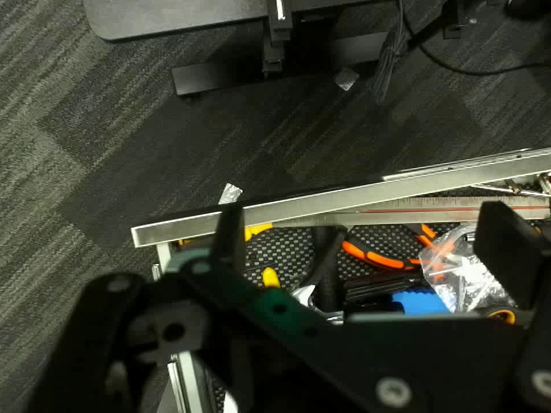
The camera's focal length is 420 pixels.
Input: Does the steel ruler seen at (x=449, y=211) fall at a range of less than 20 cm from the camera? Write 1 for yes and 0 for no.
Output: 0
